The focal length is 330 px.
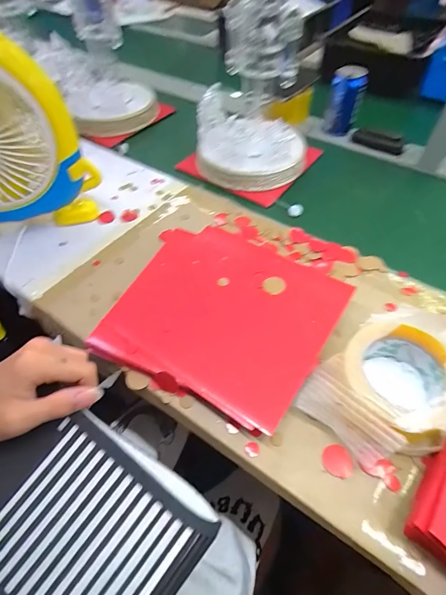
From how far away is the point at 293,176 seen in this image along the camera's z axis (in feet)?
2.031

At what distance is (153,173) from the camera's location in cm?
63.3

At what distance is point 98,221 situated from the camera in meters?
0.552

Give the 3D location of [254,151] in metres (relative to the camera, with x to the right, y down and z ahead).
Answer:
(0.059, -0.269, 0.601)

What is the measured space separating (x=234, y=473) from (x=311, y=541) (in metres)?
0.453

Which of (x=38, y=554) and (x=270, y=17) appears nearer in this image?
(x=38, y=554)

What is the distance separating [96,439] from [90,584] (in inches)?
3.77

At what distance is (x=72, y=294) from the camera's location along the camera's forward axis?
0.454 m

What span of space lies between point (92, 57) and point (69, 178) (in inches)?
24.62

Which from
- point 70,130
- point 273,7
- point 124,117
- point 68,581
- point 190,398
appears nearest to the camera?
point 68,581

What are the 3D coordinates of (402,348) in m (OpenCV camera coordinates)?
(0.200, 0.057, 0.364)

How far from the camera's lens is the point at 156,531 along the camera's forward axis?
236mm

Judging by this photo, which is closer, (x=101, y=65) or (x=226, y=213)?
(x=226, y=213)

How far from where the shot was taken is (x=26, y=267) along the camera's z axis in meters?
0.496

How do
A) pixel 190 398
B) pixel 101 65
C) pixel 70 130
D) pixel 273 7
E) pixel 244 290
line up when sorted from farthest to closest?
pixel 101 65 → pixel 70 130 → pixel 273 7 → pixel 244 290 → pixel 190 398

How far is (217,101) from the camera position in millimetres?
584

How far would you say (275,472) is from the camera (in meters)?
0.321

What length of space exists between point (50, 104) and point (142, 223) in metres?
0.224

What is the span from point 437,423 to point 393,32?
1.125 meters

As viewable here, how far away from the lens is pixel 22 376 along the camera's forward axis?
250mm

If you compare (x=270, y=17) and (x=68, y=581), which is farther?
(x=270, y=17)

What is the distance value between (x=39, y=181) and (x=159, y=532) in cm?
49.1

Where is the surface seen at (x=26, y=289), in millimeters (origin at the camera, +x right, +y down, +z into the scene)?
(-282, -11, 466)
